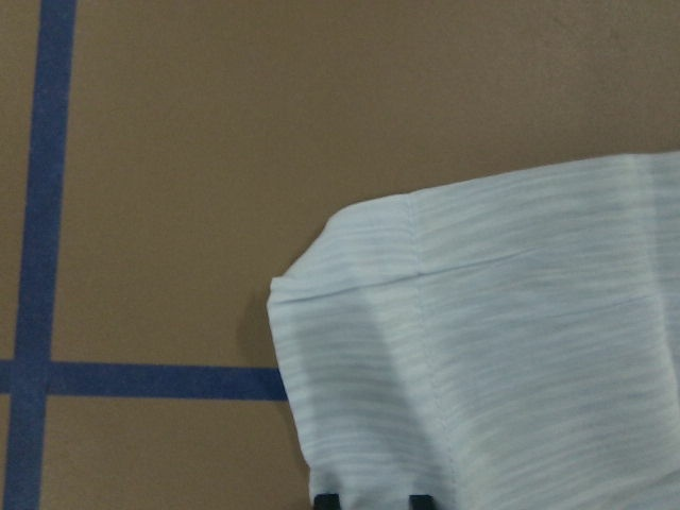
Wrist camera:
In this image, the depth of the spot at pixel (463, 112) is roughly 0.161 m.
A straight line from the spot at pixel (345, 28) to the spot at pixel (463, 112) would be 0.046 m long.
The estimated distance from the spot at pixel (442, 426) to the spot at pixel (28, 116) is 0.154 m.
The distance from the camera to the spot at pixel (442, 426) comes out to 0.153 m.
The spot at pixel (345, 28) is at a depth of 0.156 m.
The spot at pixel (244, 411) has a depth from the camera of 0.151 m.
The spot at pixel (60, 26) and the spot at pixel (187, 426) sit about 0.124 m from each other.
